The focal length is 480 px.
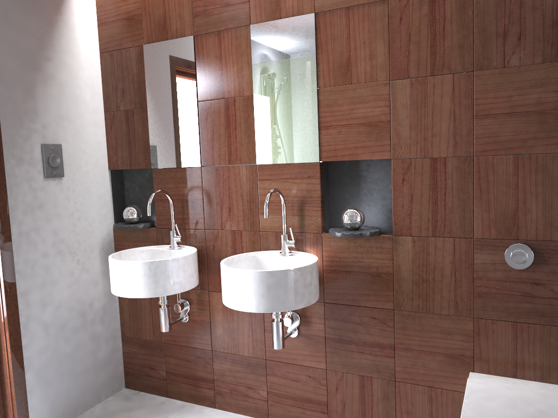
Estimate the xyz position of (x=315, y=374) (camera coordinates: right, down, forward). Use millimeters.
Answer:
(169, 771, 2253)

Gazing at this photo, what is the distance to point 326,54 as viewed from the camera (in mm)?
2066

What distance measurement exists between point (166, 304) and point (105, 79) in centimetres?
126

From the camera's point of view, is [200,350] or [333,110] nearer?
[333,110]

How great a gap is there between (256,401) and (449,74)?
1.76m

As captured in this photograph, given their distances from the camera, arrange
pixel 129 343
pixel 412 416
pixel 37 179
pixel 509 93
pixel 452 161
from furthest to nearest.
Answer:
1. pixel 129 343
2. pixel 37 179
3. pixel 412 416
4. pixel 452 161
5. pixel 509 93

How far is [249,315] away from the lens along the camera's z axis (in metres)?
2.38

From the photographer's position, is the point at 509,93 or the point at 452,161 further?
the point at 452,161

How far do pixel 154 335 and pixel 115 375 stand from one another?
0.35 m

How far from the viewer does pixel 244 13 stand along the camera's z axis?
7.25 ft

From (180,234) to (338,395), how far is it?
1.11 metres

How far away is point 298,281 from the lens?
6.20 ft

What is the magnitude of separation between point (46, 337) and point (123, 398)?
0.61 m

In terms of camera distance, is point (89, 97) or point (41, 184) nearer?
point (41, 184)

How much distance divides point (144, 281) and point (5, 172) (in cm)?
79

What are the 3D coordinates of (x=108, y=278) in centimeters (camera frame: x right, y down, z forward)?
(-95, 39, 270)

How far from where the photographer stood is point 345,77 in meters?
2.04

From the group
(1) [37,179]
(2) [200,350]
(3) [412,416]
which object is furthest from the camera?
(2) [200,350]

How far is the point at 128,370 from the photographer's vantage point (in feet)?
9.15

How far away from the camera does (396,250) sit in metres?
2.02

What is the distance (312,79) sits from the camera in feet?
6.88

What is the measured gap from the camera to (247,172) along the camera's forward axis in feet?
7.54

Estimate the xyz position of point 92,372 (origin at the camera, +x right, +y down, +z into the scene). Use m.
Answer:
(-1.00, 0.88, 2.60)
